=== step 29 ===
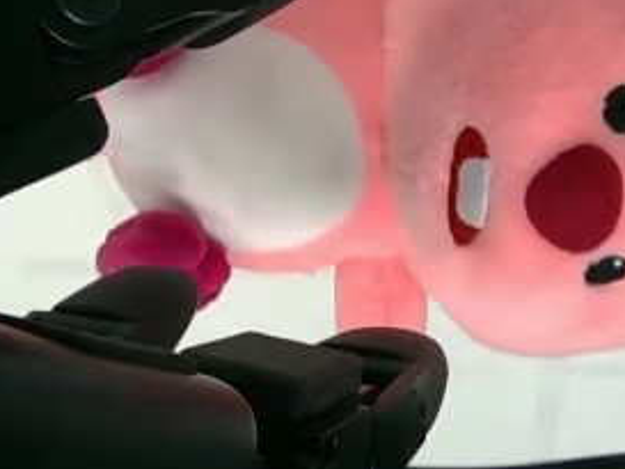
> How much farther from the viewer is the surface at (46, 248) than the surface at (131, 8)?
About 10.9 in.
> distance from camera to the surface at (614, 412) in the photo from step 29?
About 17.9 in.
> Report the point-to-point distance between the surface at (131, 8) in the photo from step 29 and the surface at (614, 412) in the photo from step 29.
About 16.3 in.
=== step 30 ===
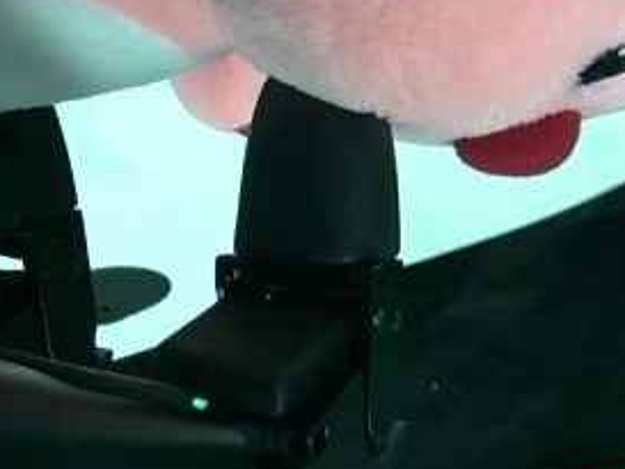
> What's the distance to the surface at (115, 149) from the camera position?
About 11.9 in.
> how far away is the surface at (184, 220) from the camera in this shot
About 14.1 in.
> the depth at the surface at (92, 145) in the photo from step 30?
About 11.7 in.
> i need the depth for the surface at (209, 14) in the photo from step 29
About 3.9 in.
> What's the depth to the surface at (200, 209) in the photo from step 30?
About 13.8 in.
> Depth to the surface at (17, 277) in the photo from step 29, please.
About 15.3 in.
